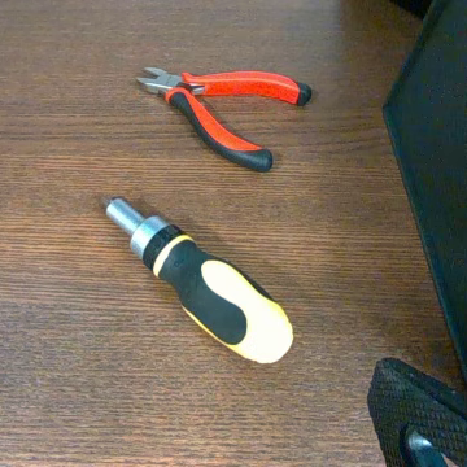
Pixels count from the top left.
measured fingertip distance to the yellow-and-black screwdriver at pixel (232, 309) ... 8.1 centimetres
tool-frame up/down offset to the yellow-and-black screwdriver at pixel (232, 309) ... down 3.1 centimetres
